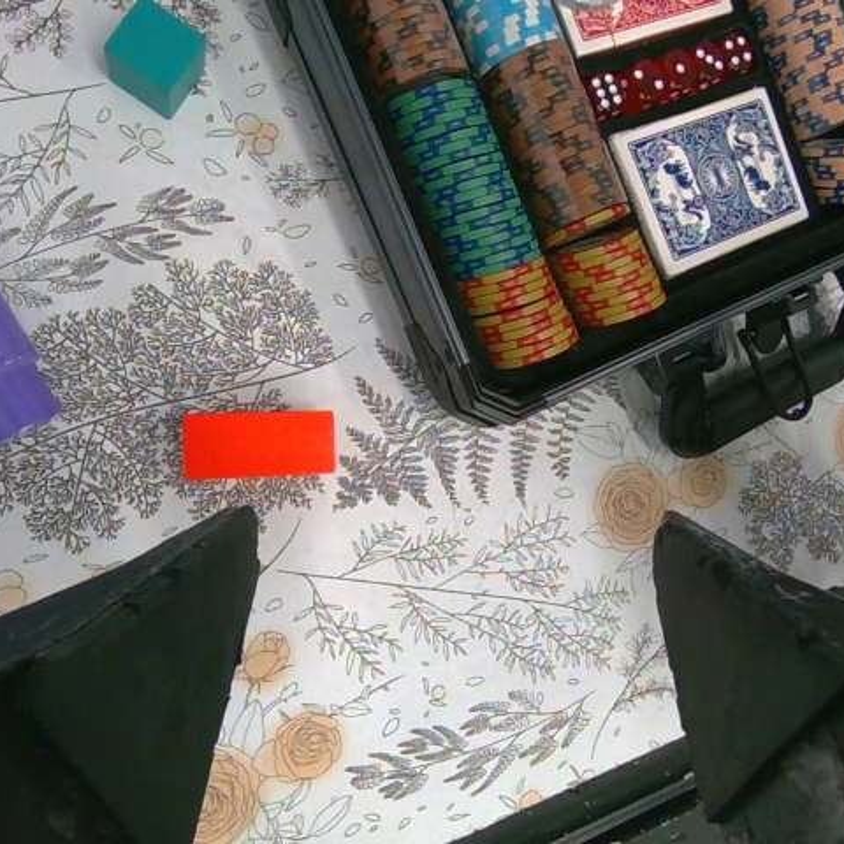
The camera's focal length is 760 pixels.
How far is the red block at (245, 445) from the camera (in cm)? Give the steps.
Physical size ≈ 5.3 cm
Edges: (183, 447), (333, 443)
Size in the image = √((333 − 183)² + (447 − 443)²) = 150 px
Depth = focal length × physical size ÷ size in the image = 760 × 5.3 ÷ 150 = 26.9 cm
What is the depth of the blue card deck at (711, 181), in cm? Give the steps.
Physical size ≈ 6.5 cm
Edges: (686, 112), (736, 249)
Size in the image = √((736 − 686)² + (249 − 112)²) = 146 px
Depth = focal length × physical size ÷ size in the image = 760 × 6.5 ÷ 146 = 33.8 cm
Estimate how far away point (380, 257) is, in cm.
30.3
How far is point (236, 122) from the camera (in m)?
0.294
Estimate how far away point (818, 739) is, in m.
0.080
